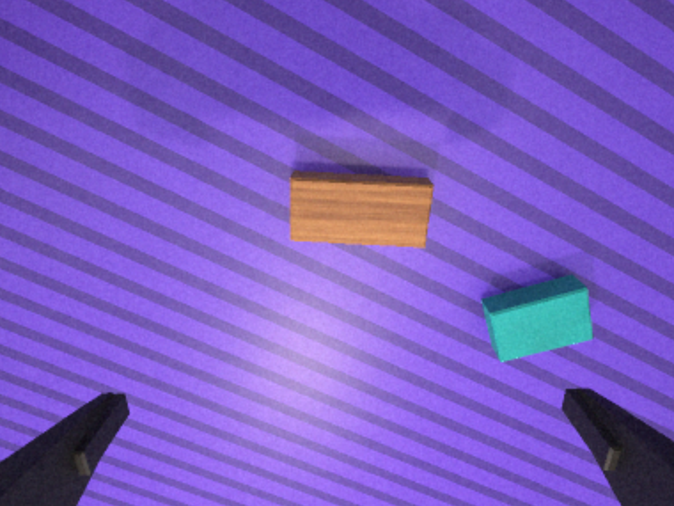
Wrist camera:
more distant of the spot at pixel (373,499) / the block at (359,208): the spot at pixel (373,499)
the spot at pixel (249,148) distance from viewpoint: 22.4 centimetres
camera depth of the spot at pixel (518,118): 21.5 centimetres
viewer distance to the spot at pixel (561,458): 31.0 centimetres
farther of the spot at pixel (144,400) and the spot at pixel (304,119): the spot at pixel (144,400)
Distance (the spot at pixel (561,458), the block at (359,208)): 25.4 centimetres
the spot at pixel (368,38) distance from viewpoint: 20.2 centimetres
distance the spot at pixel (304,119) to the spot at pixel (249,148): 3.4 centimetres
